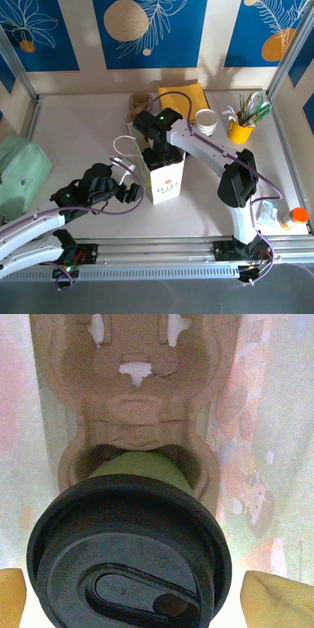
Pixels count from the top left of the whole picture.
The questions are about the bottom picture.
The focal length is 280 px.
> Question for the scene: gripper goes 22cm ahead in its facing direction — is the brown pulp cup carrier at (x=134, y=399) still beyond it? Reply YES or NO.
NO
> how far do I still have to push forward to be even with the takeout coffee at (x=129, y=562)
About 1.1cm.
